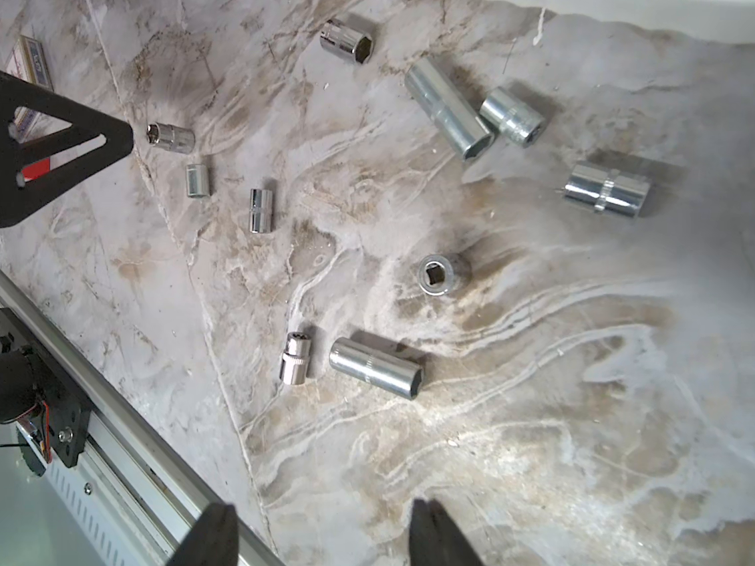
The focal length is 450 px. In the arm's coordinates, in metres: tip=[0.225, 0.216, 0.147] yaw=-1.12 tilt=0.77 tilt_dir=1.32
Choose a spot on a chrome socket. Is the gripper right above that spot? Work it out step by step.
Chrome socket: pixel (452, 116)
Spot straight below the gripper: (505, 391)
Gap right in the image ≈ -0.018 m
Gap up in the image ≈ 0.114 m
Image right, in the arm's axes = (cos(yaw), sin(yaw)) = (cos(-1.12), sin(-1.12)) = (0.436, -0.900)
Image up, in the arm's axes = (-sin(yaw), cos(yaw)) = (0.900, 0.436)
Move = gap right × image right + gap up × image up = -0.018 × (0.436, -0.900) + 0.114 × (0.900, 0.436) = (0.095, 0.066) m
New position = tip + move = (0.225, 0.216) + (0.095, 0.066) = (0.320, 0.282) m
Distance to move = √(0.095² + 0.066²) = 0.116 m
Lined up (within 0.02 m)? 0.116 ≥ 0.02, so no
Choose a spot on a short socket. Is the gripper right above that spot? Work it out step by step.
Short socket: pixel (172, 139)
Spot straight below the gripper: (505, 391)
Gap right in the image ≈ -0.211 m
Gap up in the image ≈ 0.132 m
Image right, in the arm's axes = (cos(yaw), sin(yaw)) = (cos(-1.12), sin(-1.12)) = (0.436, -0.900)
Image up, in the arm's axes = (-sin(yaw), cos(yaw)) = (0.900, 0.436)
Move = gap right × image right + gap up × image up = -0.211 × (0.436, -0.900) + 0.132 × (0.900, 0.436) = (0.027, 0.247) m
New position = tip + move = (0.225, 0.216) + (0.027, 0.247) = (0.252, 0.463) m
Distance to move = √(0.027² + 0.247²) = 0.248 m
Lined up (within 0.02 m)? 0.248 ≥ 0.02, so no
